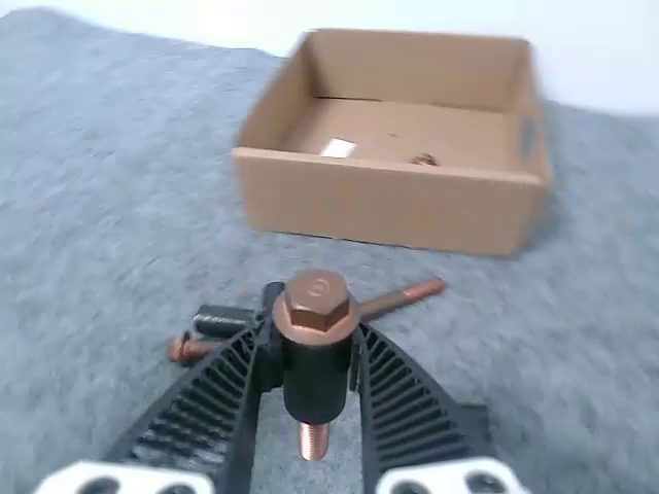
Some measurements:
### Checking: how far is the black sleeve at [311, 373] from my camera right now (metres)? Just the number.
0.114

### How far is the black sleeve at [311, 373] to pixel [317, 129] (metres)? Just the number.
0.331

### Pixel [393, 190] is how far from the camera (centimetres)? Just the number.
27.9

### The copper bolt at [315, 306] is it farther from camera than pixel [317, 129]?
no

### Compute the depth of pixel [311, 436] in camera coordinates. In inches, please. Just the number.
5.4

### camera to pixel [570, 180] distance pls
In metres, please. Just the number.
0.360

